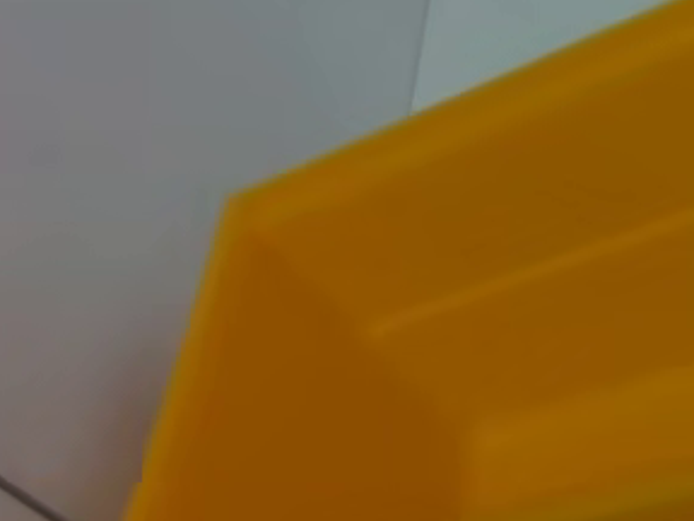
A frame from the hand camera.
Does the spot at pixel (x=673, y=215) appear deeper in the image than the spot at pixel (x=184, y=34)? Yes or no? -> no
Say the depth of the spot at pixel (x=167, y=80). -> Roughly 510 millimeters.
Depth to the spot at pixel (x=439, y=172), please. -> Maybe 382 millimeters.
